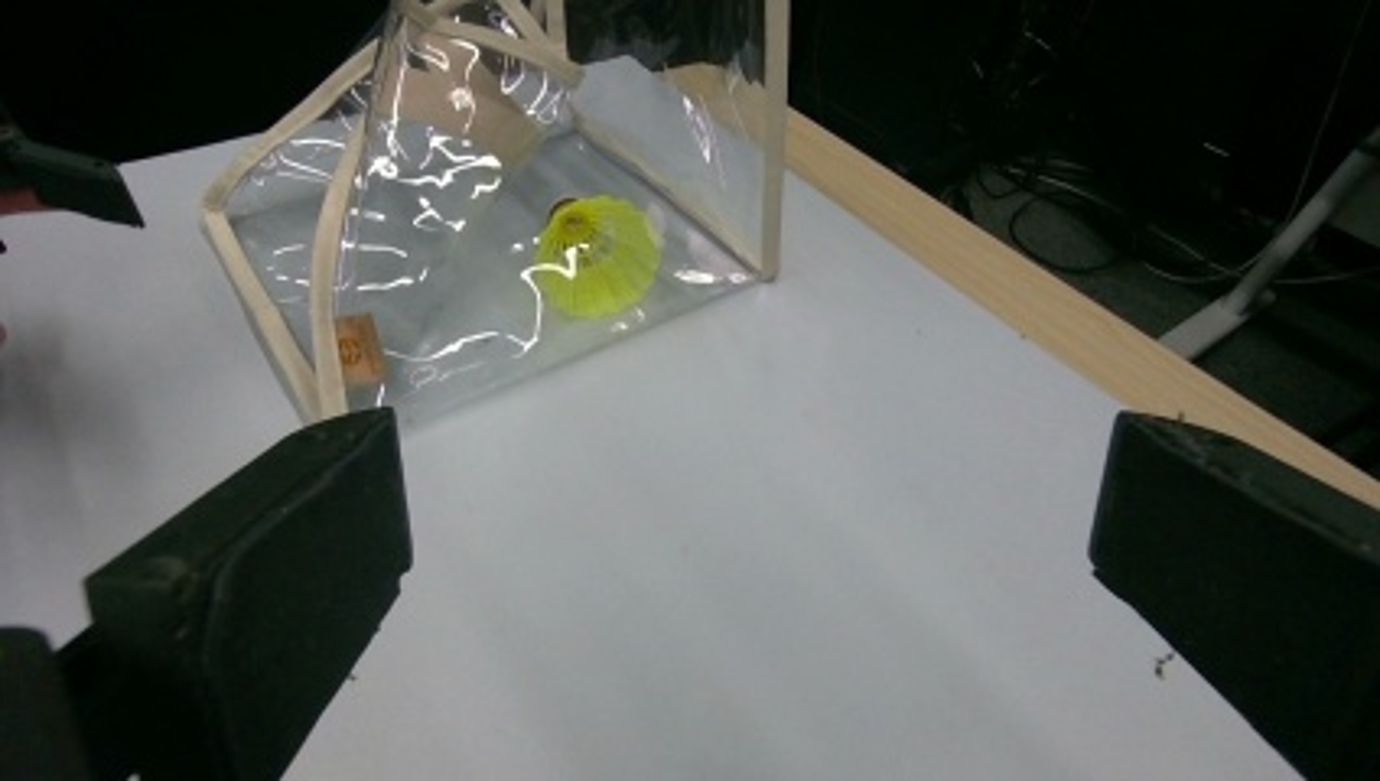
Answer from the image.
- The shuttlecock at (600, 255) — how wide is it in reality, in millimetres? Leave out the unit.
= 66
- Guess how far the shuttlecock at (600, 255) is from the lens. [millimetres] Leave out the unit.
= 381
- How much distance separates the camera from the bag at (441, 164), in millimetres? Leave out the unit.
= 349
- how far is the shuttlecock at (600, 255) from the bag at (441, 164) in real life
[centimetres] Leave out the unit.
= 9.1
